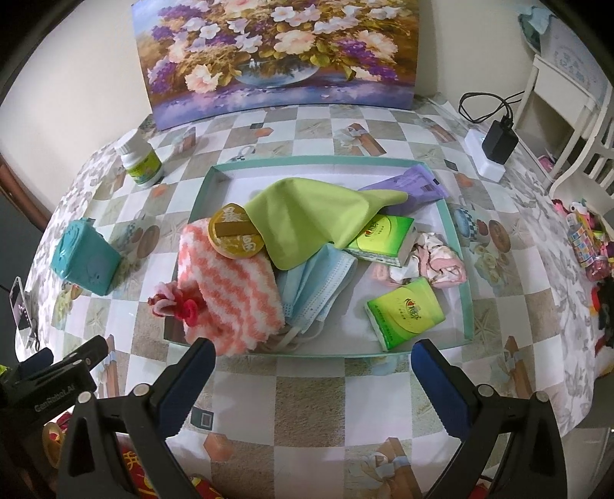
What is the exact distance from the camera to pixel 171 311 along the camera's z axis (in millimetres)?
180

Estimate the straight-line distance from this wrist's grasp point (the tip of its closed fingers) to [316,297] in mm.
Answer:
76

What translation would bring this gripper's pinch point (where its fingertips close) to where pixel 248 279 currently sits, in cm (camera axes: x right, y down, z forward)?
(-5.2, -2.9, 5.8)

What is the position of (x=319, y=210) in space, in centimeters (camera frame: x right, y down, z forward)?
(0.7, -5.5, 21.4)

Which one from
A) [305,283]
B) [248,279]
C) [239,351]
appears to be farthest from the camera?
[305,283]

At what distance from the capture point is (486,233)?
252 mm

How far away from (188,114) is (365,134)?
39.4 centimetres

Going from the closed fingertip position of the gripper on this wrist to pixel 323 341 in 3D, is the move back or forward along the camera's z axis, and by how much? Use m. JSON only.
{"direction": "forward", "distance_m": 0.077}

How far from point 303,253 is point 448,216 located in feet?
0.552

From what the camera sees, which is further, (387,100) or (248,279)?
(387,100)

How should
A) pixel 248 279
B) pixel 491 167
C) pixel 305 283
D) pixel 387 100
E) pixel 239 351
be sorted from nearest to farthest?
1. pixel 239 351
2. pixel 248 279
3. pixel 305 283
4. pixel 491 167
5. pixel 387 100

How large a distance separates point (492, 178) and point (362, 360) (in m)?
0.372

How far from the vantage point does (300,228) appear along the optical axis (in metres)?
0.214

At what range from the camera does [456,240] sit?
0.703 feet

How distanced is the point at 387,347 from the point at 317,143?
303mm

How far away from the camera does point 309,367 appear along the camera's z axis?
0.654 ft

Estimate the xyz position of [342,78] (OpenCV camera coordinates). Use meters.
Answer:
(0.061, -0.377, 0.348)

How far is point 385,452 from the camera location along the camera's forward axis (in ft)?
0.510

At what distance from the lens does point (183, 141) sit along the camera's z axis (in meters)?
0.374

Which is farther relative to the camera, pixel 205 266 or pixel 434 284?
pixel 434 284

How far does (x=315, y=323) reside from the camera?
201 millimetres

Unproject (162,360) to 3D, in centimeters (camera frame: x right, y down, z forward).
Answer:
(-15.9, 9.7, 20.3)

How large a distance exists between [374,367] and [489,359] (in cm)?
13.5

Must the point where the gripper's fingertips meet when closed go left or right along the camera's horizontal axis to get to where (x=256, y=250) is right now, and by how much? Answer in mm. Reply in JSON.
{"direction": "left", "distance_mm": 47}

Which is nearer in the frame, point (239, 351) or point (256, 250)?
point (239, 351)

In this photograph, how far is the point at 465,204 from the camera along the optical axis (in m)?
0.271

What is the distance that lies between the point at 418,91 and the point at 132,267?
2.265 feet
